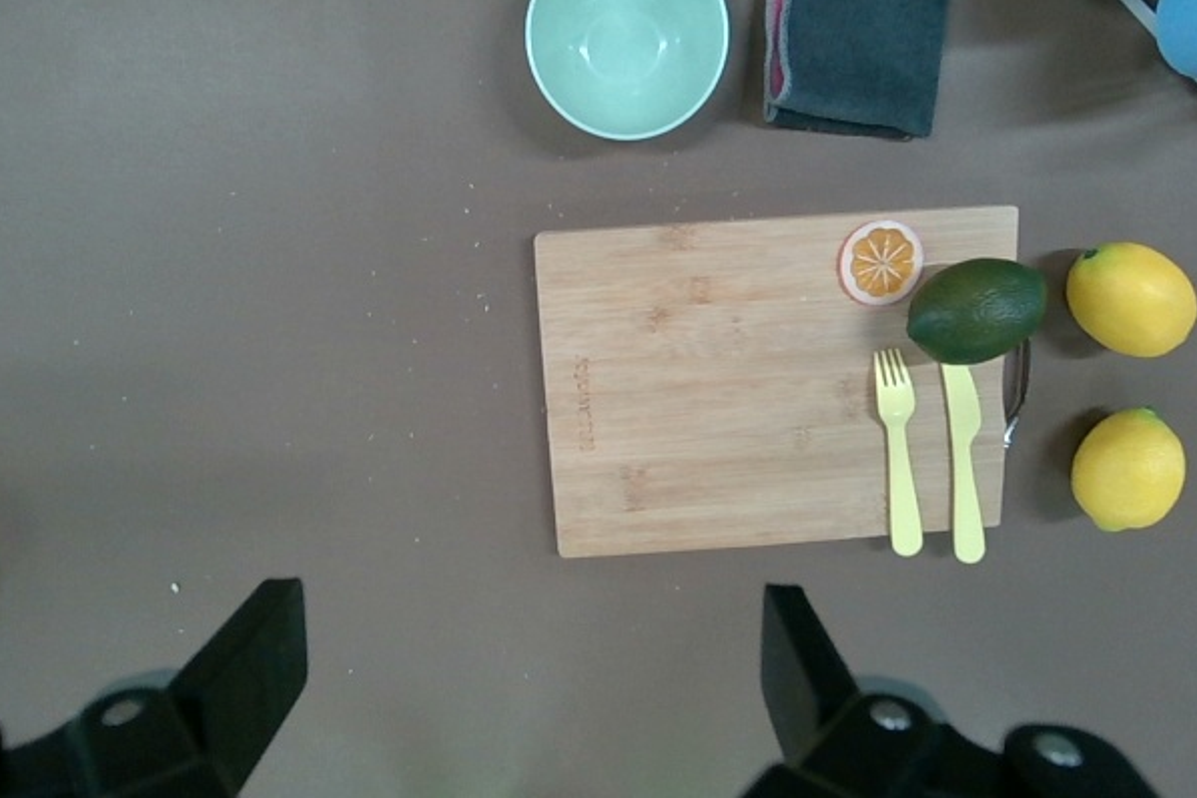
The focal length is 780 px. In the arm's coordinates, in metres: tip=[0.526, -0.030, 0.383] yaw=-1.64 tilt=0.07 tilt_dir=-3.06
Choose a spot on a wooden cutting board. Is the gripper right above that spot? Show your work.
Wooden cutting board: at (710, 347)
Spot straight below the gripper: (564, 307)
Gap right in the picture ≈ 0.101 m
Gap up in the picture ≈ -0.030 m
Picture right, in the arm's axes = (cos(yaw), sin(yaw)) = (cos(-1.64), sin(-1.64)) = (-0.069, -0.998)
Picture up, in the arm's axes = (-sin(yaw), cos(yaw)) = (0.998, -0.069)
Move = gap right * picture right + gap up * picture up = 0.101 * (-0.069, -0.998) + (-0.030) * (0.998, -0.069) = (-0.037, -0.099) m
New position = tip + move = (0.526, -0.030) + (-0.037, -0.099) = (0.489, -0.129) m
Length of the move = sqrt((-0.037)^2 + (-0.099)^2) = 0.106 m
Lined up (within 0.02 m)? 0.106 >= 0.02, so no
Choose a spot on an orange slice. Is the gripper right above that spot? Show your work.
Orange slice: at (879, 265)
Spot straight below the gripper: (564, 307)
Gap right in the picture ≈ 0.215 m
Gap up in the picture ≈ 0.026 m
Picture right, in the arm's axes = (cos(yaw), sin(yaw)) = (cos(-1.64), sin(-1.64)) = (-0.069, -0.998)
Picture up, in the arm's axes = (-sin(yaw), cos(yaw)) = (0.998, -0.069)
Move = gap right * picture right + gap up * picture up = 0.215 * (-0.069, -0.998) + 0.026 * (0.998, -0.069) = (0.011, -0.216) m
New position = tip + move = (0.526, -0.030) + (0.011, -0.216) = (0.537, -0.246) m
Length of the move = sqrt(0.011^2 + (-0.216)^2) = 0.216 m
Lined up (within 0.02 m)? 0.216 >= 0.02, so no
